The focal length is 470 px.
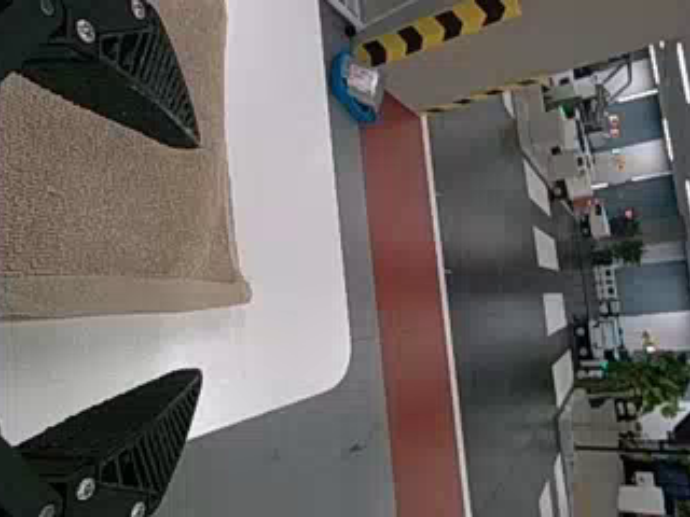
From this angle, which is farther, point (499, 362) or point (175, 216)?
point (499, 362)

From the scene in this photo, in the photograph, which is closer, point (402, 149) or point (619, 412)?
point (402, 149)

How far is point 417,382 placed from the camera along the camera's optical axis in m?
2.416

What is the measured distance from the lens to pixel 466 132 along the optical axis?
394.2 centimetres

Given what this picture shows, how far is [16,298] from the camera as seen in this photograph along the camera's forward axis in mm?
208

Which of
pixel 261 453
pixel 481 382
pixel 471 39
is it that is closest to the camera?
pixel 261 453

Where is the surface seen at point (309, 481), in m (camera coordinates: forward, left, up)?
(1.567, 0.116, -0.742)

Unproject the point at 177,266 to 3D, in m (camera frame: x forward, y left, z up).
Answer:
(0.280, 0.097, -0.004)

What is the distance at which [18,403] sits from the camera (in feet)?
0.693

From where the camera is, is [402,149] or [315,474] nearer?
[315,474]

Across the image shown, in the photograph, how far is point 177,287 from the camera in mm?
276

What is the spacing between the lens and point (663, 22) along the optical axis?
2045 millimetres

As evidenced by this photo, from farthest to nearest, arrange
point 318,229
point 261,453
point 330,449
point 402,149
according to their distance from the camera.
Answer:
point 402,149, point 330,449, point 261,453, point 318,229

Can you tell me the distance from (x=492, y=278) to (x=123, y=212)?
402.7 cm

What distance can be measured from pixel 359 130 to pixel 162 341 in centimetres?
209.2

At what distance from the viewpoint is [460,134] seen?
3799 mm

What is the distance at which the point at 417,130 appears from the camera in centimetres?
293.1

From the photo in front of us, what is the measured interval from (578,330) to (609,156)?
637.8cm

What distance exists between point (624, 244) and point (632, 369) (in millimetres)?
6183

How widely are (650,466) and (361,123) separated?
1275.6 centimetres

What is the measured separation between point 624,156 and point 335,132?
42.977 feet

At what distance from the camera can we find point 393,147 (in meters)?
2.564

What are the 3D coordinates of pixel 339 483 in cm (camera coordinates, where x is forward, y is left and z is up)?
(170.5, 1.7, -81.9)
